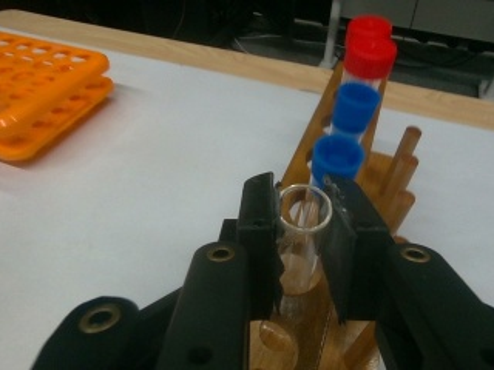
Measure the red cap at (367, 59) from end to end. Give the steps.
True size ≈ 2.0 cm
Opposite edges: (345, 59), (394, 59)
Size in pixels = 394 - 345 = 49 px
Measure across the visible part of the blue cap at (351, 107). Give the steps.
True size ≈ 1.4 cm
Opposite edges: (335, 102), (372, 114)
Size in pixels = √((372 - 335)² + (114 - 102)²) = 39 px
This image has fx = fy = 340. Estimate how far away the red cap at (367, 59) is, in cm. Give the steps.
Distance from the camera = focal length × true size / size in pixels = 340 × 2.0 / 49 = 13.9 cm
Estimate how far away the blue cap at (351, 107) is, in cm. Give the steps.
Distance from the camera = focal length × true size / size in pixels = 340 × 1.4 / 39 = 12.2 cm
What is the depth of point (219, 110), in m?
0.335
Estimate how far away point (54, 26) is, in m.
0.515
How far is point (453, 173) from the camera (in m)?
0.278
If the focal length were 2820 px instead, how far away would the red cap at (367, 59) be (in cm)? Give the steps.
Distance from the camera = focal length × true size / size in pixels = 2820 × 2.0 / 49 = 115.1 cm
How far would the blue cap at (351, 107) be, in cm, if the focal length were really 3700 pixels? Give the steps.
Distance from the camera = focal length × true size / size in pixels = 3700 × 1.4 / 39 = 132.8 cm
